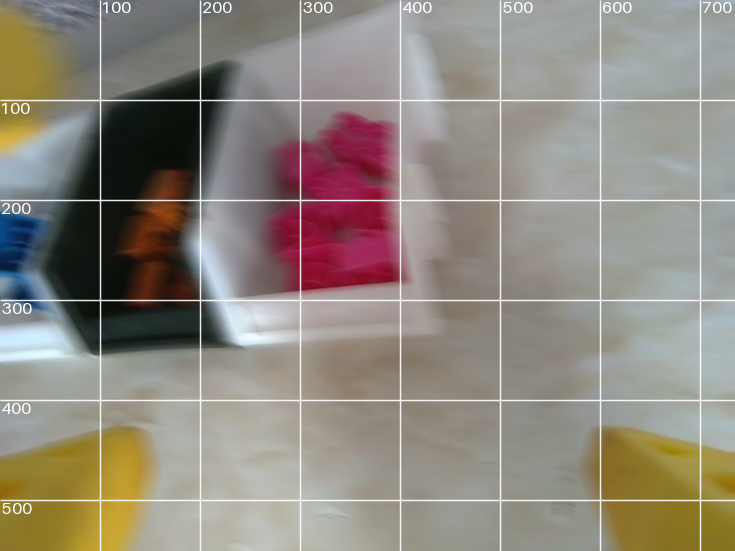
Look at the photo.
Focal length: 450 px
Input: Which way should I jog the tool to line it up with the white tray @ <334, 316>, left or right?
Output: left
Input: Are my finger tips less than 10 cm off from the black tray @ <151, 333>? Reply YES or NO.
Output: NO
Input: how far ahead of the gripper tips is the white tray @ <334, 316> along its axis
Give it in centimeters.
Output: approximately 13.2 cm
